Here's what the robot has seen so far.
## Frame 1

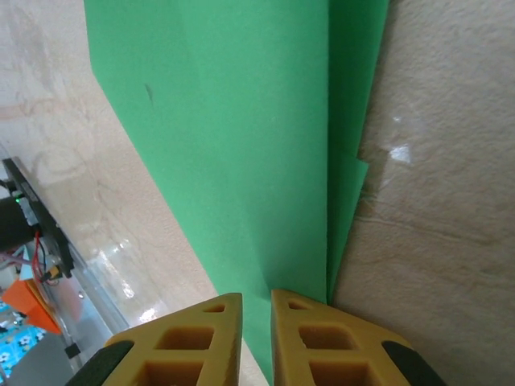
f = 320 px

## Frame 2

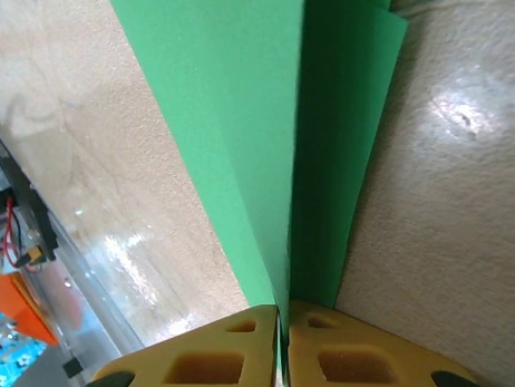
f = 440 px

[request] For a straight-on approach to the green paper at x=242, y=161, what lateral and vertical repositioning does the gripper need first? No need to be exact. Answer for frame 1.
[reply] left by 0.00 m, up by 0.04 m
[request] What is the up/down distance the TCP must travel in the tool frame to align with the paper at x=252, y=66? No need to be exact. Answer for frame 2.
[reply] up by 0.05 m
